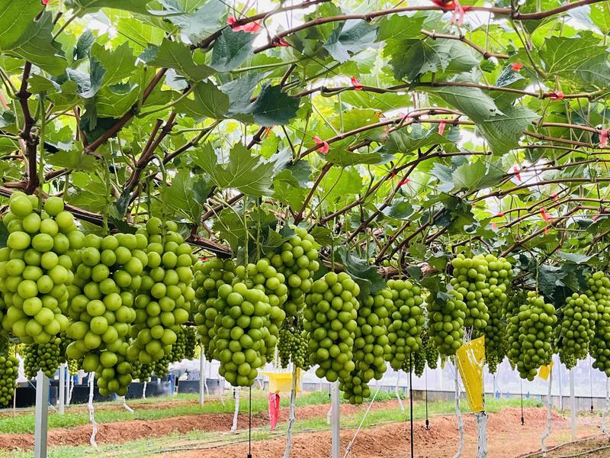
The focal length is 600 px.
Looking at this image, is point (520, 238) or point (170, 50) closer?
point (170, 50)

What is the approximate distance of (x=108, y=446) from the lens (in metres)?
11.1

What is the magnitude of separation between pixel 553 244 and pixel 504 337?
30.0 inches

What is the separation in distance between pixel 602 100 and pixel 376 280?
120 centimetres

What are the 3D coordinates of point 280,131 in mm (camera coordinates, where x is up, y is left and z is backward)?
(456, 116, -2814)

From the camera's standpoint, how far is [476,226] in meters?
3.48

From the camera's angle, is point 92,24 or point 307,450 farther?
point 307,450

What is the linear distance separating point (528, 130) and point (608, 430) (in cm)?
1272

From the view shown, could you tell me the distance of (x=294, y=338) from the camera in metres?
6.25

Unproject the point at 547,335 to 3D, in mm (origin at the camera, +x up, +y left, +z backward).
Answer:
(-655, -1496, -3693)

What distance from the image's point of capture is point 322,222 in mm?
2484

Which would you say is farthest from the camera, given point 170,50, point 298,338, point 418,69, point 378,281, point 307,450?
point 307,450

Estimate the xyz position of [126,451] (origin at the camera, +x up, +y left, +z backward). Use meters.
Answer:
(-3.90, 3.12, -10.52)

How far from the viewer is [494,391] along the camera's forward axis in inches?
679

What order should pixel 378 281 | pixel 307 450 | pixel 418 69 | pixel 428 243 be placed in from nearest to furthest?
pixel 418 69
pixel 378 281
pixel 428 243
pixel 307 450

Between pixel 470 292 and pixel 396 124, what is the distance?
1260 mm

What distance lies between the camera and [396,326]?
2.75 m

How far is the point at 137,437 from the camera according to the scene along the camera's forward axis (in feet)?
40.5

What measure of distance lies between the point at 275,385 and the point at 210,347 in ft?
26.3

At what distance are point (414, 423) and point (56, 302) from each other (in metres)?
13.3

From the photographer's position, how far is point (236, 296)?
68.3 inches

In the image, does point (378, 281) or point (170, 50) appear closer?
point (170, 50)

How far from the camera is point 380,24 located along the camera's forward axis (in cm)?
152
